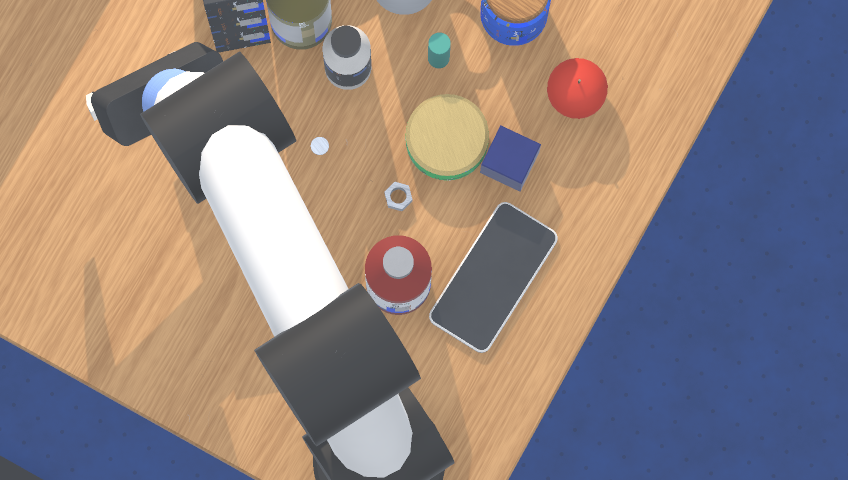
- Before I do anything, I need to know how wide the block @ (510, 158) is.
- Approximately 5 centimetres.
- need width of the can @ (447, 137)
- Just about 8 centimetres.
- Checking: how far is the cylinder @ (439, 50) from my camera right now?
- Depth: 302 centimetres.
